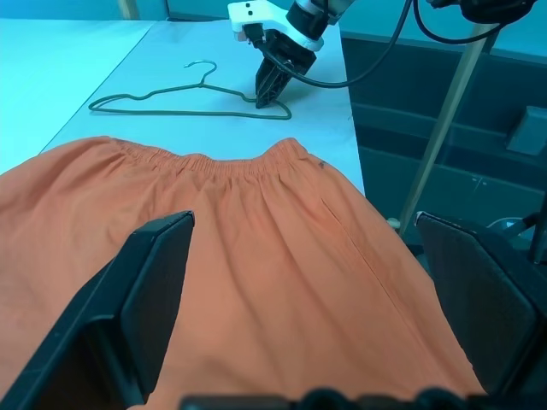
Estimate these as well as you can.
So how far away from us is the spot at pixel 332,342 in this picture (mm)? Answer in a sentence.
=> The spot at pixel 332,342 lies at roughly 228 mm from the camera.
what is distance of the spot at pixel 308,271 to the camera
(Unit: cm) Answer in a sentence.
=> The spot at pixel 308,271 is at a depth of 25.8 cm.
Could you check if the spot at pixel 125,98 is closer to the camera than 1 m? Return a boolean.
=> True
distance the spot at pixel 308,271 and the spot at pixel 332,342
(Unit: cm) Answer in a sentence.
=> distance from the spot at pixel 308,271 to the spot at pixel 332,342 is roughly 5.4 cm
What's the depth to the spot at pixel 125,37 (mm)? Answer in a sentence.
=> Seen from the camera, the spot at pixel 125,37 lies at a depth of 656 mm.
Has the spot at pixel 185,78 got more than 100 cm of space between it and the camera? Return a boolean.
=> False
